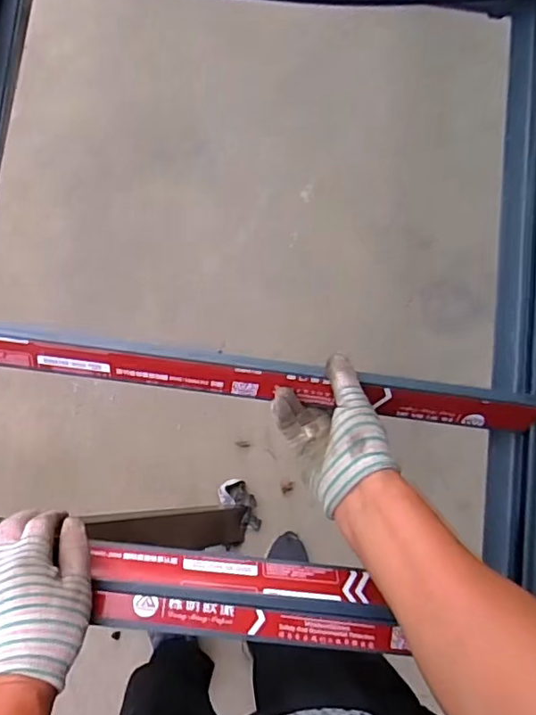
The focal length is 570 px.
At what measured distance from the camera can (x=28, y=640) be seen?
1.304 ft

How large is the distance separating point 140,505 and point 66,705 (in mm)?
447

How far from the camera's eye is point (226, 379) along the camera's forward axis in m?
0.55

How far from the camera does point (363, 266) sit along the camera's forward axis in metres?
1.43

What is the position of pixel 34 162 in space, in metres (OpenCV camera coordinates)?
(-0.551, -0.457, 1.335)

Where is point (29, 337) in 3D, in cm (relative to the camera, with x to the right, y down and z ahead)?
(-22.2, -1.9, 51.7)

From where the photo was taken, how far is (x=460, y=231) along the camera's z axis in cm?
133.2

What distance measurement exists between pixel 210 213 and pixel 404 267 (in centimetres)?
48.8

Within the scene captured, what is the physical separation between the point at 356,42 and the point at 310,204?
1.230 ft

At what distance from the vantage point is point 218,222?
54.26 inches

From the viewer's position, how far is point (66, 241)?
4.450ft

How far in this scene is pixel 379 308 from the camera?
1.44m

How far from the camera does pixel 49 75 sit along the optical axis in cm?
132.5

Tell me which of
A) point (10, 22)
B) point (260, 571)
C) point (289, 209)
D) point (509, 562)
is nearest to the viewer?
point (260, 571)

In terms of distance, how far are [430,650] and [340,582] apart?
0.16 m

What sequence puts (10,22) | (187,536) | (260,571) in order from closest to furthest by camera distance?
(260,571), (10,22), (187,536)

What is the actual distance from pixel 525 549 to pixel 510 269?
0.974ft

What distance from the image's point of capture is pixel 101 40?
1.33 metres

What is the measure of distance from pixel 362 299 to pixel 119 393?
63.9 cm

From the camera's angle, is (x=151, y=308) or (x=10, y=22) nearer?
(x=10, y=22)

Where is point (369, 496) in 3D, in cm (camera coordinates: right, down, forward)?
(8.0, 11.0, 44.8)

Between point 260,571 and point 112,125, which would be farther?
point 112,125

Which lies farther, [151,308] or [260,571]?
[151,308]
